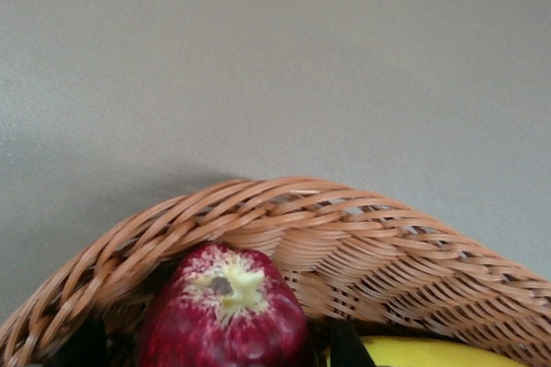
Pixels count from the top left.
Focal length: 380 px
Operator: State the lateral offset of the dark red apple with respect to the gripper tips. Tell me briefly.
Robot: Just about 0.4 centimetres to the right.
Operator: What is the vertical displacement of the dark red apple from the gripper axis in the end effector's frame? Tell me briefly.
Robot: 2.6 centimetres up relative to the gripper axis.
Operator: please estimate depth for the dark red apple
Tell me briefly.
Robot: Maybe 11.0 centimetres.
